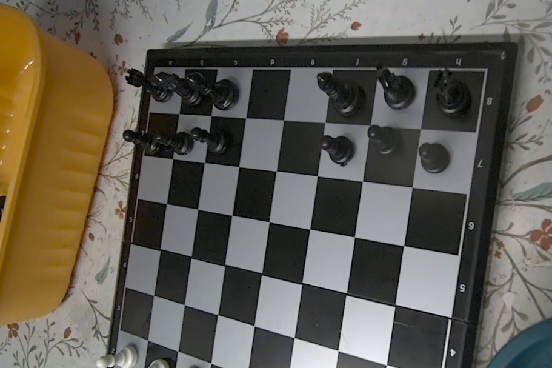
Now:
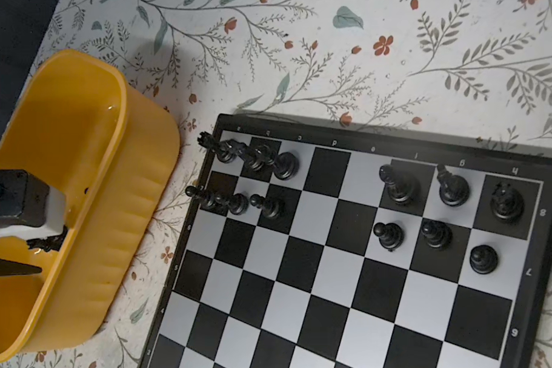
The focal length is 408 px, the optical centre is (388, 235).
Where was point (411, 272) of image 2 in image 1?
[365, 184]
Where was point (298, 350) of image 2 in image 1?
[265, 280]
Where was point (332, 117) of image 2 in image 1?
[268, 37]
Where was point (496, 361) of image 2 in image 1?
[456, 256]
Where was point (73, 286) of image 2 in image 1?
[25, 253]
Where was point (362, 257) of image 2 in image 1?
[315, 177]
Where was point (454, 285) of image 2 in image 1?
[409, 189]
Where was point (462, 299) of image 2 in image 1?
[418, 202]
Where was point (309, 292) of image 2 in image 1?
[267, 221]
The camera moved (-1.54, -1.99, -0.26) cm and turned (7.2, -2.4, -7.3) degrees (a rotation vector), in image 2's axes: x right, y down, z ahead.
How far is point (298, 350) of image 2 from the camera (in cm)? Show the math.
Same point in image 1: (265, 280)
Lens distortion: small, but non-square pixels can throw off triangulation
Estimated depth ≈ 26.8 cm
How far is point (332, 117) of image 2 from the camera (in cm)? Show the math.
Same point in image 1: (268, 37)
Lens distortion: small, but non-square pixels can throw off triangulation
Estimated depth ≈ 31.7 cm
